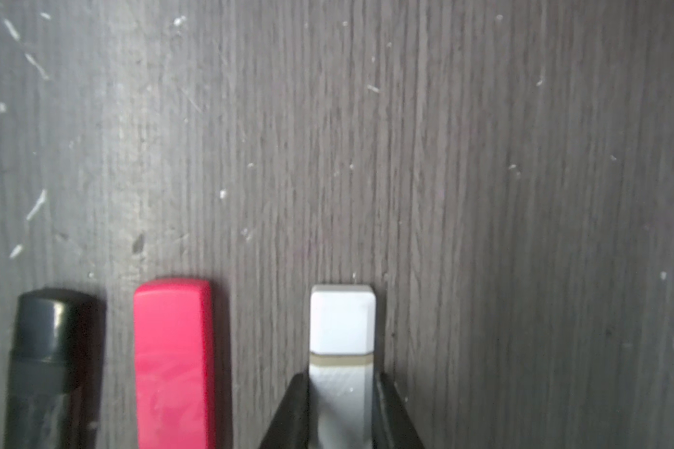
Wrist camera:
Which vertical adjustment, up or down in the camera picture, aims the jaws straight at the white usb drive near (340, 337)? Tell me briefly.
Move the hand up.
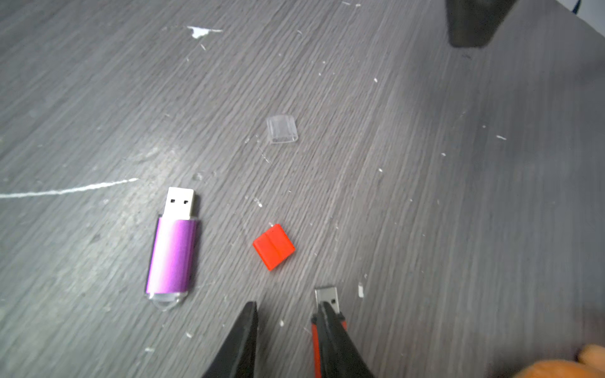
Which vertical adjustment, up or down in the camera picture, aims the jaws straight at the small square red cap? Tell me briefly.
Move the hand up.
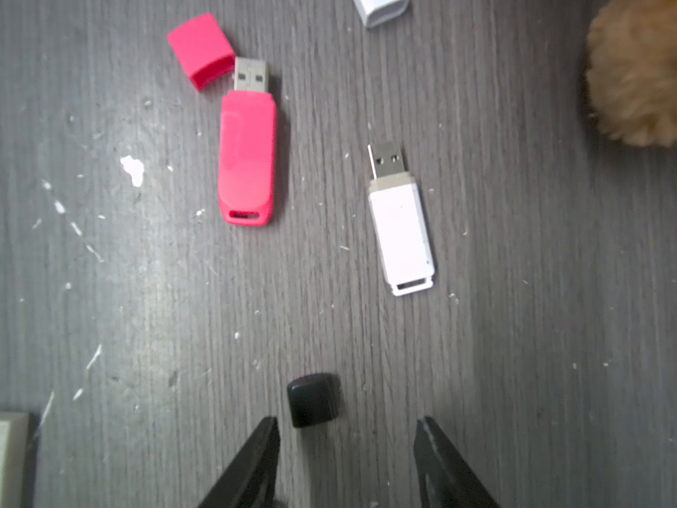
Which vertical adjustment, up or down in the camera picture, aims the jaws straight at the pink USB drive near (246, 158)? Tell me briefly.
Move the hand up.
